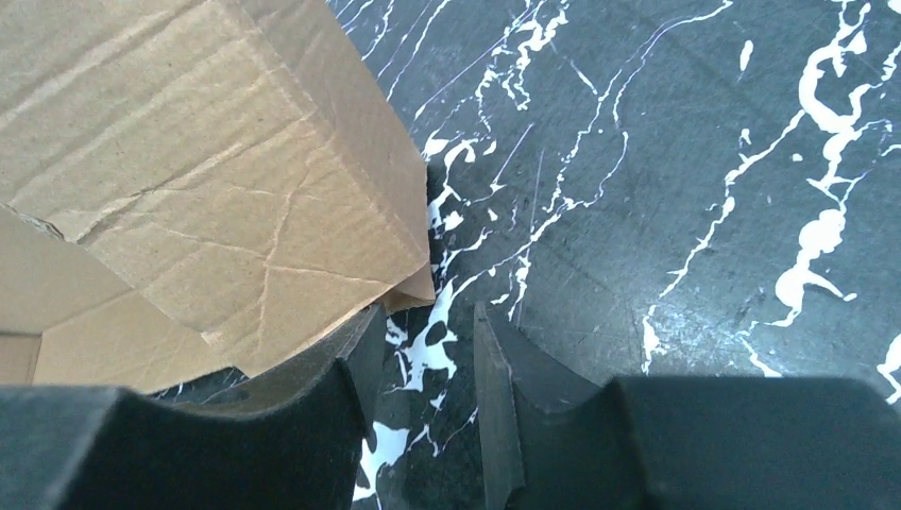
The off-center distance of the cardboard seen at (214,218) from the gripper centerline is 2.0 inches left.
